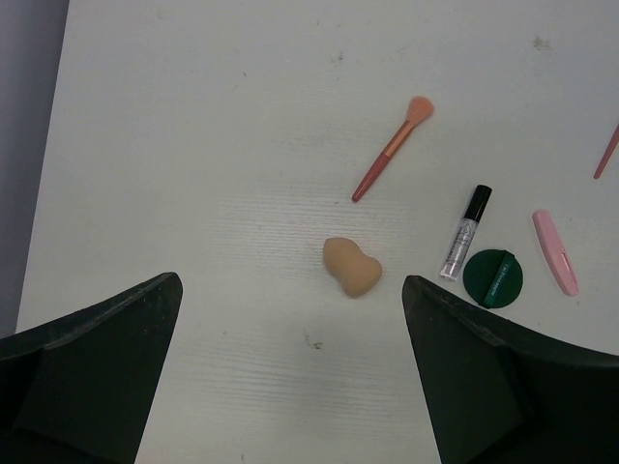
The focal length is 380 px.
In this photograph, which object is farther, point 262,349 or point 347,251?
point 262,349

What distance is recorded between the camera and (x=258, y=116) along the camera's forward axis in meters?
0.364

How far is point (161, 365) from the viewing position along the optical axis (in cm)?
13.1

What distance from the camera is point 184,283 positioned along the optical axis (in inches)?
13.69

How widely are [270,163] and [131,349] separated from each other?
270 millimetres

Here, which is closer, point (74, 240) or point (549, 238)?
point (549, 238)

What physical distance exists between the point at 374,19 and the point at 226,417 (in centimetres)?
40.0

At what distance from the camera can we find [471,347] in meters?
0.090

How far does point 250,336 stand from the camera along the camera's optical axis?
339 mm

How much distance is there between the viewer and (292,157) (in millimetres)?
357

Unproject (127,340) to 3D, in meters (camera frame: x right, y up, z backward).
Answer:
(-0.050, -0.029, -0.106)

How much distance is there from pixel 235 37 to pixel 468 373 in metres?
0.385

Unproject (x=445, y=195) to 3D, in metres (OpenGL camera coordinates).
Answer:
(0.128, 0.039, -0.345)

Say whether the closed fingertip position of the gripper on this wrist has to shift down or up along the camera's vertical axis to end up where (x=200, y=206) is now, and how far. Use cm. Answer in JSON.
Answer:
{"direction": "up", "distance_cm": 4.7}

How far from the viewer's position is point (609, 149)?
342mm

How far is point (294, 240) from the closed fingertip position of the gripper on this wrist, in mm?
198

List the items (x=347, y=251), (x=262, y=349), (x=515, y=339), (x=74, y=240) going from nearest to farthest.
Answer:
1. (x=515, y=339)
2. (x=347, y=251)
3. (x=262, y=349)
4. (x=74, y=240)

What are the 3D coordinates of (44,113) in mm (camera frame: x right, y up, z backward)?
(-272, 130, -390)

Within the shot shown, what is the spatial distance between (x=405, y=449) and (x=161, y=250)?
0.919 feet

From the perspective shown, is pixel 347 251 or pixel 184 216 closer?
pixel 347 251

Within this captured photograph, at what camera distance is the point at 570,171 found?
0.341 meters

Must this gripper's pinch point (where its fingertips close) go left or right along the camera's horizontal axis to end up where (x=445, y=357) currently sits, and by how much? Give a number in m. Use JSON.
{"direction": "right", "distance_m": 0.045}

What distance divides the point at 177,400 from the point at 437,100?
36.6cm

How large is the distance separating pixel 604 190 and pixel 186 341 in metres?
0.402

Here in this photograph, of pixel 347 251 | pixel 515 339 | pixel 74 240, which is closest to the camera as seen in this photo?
pixel 515 339

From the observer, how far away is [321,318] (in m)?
0.337

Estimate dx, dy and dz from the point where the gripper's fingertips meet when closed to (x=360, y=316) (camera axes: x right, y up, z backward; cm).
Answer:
(5.4, -5.3, -18.6)
